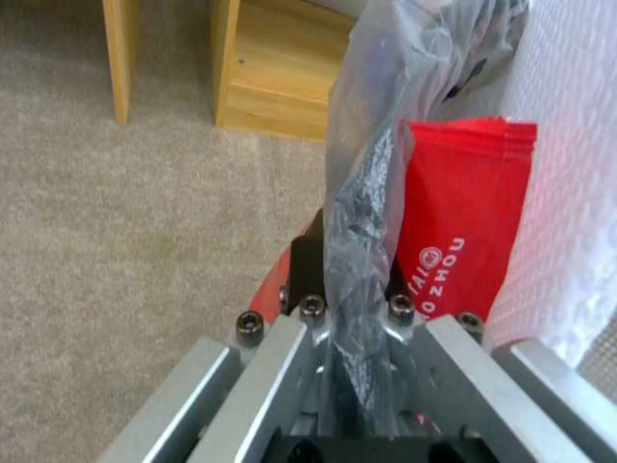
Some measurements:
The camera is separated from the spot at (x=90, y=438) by 0.38m.
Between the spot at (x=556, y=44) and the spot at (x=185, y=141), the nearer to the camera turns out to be the spot at (x=556, y=44).
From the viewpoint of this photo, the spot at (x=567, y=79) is 0.10m away.
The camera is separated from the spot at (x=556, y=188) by 0.10m.
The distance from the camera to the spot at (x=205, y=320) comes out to 0.50m.
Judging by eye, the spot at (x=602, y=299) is 0.09m from the camera.
